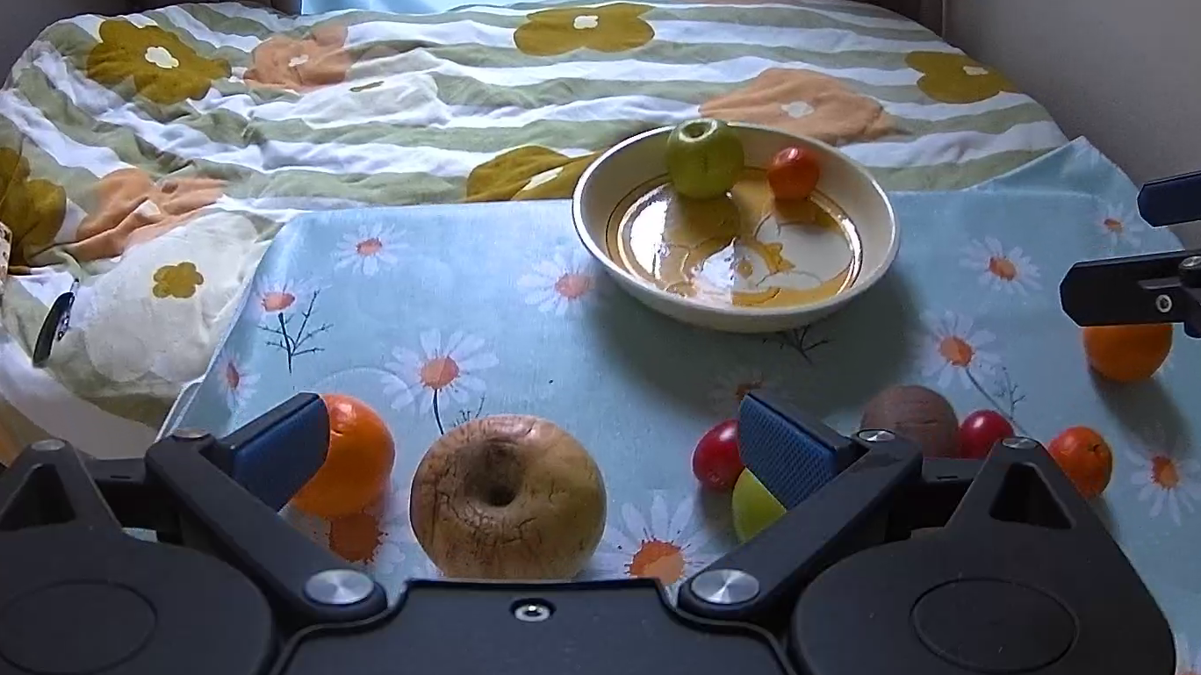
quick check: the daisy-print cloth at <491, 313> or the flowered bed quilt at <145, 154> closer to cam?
daisy-print cloth
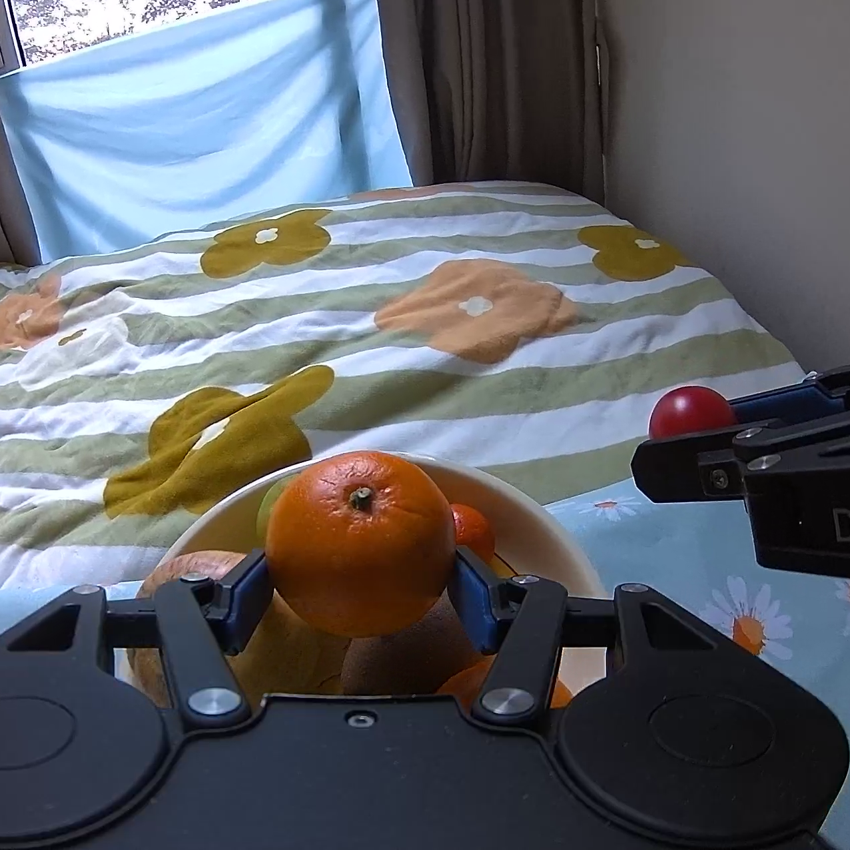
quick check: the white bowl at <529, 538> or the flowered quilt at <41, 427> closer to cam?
white bowl
